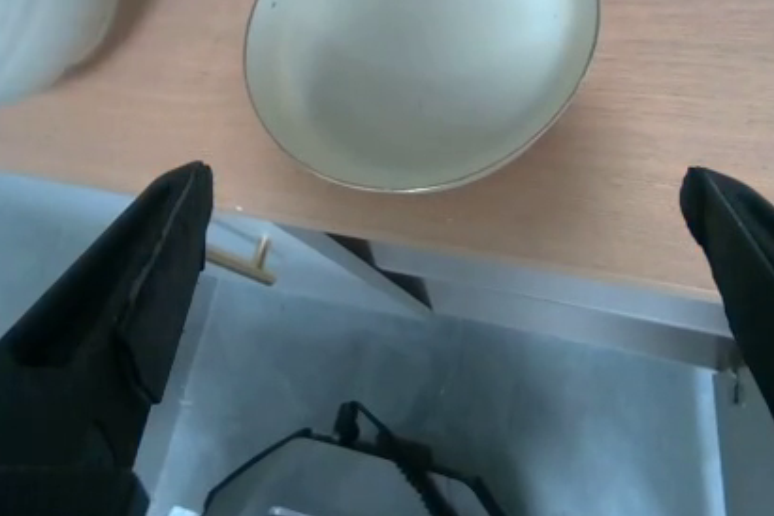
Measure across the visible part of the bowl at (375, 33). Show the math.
True size ≈ 14.7 cm
Opposite edges: (247, 33), (596, 33)
Apparent size = 596 − 247 = 349 px
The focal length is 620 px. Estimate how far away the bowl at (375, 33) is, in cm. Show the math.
Distance from the camera = focal length × true size ÷ apparent size = 620 × 14.7 ÷ 349 = 26.1 cm
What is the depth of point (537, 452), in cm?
92.1
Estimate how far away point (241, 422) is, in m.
1.048
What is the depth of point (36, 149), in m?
0.300
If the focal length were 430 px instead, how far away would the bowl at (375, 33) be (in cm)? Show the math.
Distance from the camera = focal length × true size ÷ apparent size = 430 × 14.7 ÷ 349 = 18.1 cm
